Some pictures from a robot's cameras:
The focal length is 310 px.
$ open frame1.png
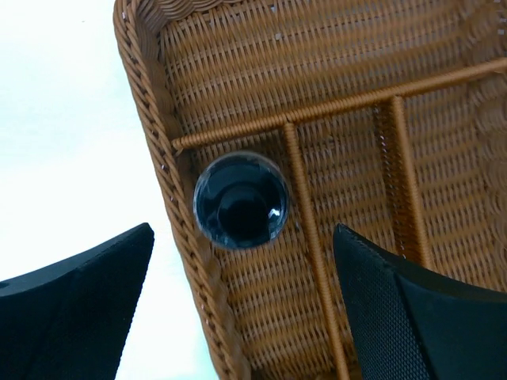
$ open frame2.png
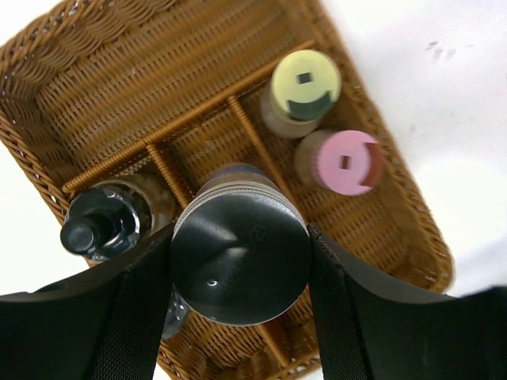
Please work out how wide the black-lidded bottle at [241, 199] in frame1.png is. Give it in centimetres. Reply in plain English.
It's about 5.6 centimetres across.

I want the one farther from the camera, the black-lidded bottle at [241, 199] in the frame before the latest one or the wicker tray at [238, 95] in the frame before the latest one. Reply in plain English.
I'd go with the wicker tray.

